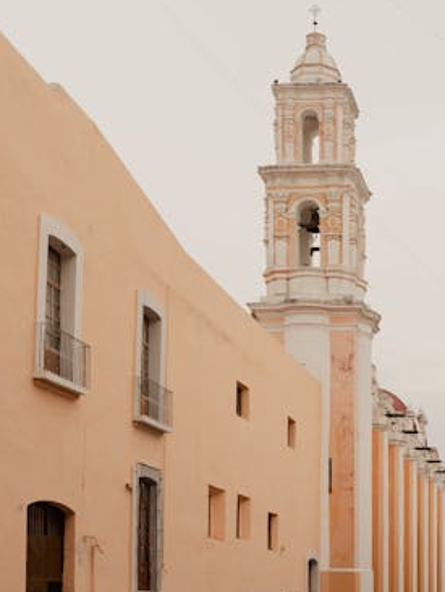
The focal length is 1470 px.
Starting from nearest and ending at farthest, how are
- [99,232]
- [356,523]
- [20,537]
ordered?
[20,537], [99,232], [356,523]

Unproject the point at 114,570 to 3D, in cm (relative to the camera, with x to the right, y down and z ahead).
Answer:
(-212, 537, 2879)

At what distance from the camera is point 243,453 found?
41436 mm

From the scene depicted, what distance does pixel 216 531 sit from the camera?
3860cm

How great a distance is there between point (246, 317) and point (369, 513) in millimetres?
17126

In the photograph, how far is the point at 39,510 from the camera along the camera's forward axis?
25477mm

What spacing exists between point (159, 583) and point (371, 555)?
27.1 meters

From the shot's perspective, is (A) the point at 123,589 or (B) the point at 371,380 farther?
(B) the point at 371,380

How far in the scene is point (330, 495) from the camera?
55823 millimetres

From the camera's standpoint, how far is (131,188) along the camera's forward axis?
31.2 m

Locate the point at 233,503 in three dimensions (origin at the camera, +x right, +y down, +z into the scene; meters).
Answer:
(0.31, 5.71, 40.45)

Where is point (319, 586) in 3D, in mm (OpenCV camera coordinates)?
(3588, 10734, 54410)

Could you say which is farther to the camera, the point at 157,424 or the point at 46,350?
the point at 157,424

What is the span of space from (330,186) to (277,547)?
16268mm

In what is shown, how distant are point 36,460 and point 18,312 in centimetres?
260

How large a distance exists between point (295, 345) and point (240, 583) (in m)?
16.4

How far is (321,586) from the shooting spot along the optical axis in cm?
5479

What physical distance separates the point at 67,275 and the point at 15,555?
5.54 meters

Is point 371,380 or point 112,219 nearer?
point 112,219

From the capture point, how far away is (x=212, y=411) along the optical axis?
1485 inches

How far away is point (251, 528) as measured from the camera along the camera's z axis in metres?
42.5

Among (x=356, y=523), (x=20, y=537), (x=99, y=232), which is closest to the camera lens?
(x=20, y=537)

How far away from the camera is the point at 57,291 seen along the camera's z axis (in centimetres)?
2649
